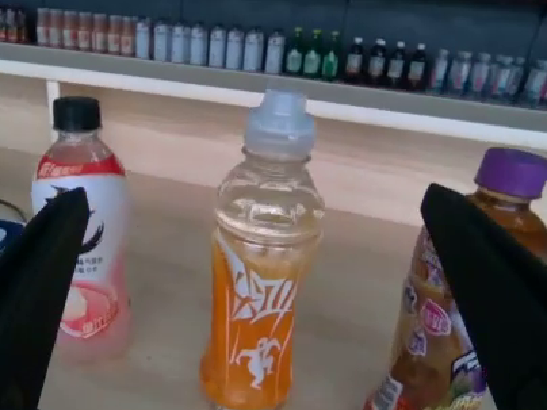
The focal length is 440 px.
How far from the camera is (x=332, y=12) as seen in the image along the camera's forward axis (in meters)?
2.097

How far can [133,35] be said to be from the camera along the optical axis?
81.27 inches

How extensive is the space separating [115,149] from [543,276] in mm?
638

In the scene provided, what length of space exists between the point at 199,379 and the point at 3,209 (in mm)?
355

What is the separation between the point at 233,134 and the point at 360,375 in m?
0.366

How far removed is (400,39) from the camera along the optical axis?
2.087m

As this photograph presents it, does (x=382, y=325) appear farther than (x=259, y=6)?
No

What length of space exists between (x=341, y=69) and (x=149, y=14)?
1.021m

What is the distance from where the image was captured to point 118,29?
6.752 feet

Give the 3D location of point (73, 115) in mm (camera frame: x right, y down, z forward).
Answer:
(-128, -57, 269)

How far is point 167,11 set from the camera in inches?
86.81

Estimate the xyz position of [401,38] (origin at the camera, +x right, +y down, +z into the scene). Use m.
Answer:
(0.569, -0.755, 2.084)

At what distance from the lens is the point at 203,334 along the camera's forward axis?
1.185 feet

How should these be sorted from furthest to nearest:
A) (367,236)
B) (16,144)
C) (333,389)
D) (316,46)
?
(316,46) > (16,144) > (367,236) > (333,389)

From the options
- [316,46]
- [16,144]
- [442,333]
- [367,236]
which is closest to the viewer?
[442,333]

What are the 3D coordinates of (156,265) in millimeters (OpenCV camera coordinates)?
(-121, 63, 439)

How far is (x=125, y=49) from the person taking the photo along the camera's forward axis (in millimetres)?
2065

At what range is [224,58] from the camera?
2.110 meters

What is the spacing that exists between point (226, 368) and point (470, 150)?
0.420m

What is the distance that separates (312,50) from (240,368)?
1.902m

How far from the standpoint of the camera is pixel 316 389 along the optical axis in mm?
333

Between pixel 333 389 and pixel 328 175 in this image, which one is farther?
pixel 328 175

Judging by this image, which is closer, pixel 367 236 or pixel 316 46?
pixel 367 236
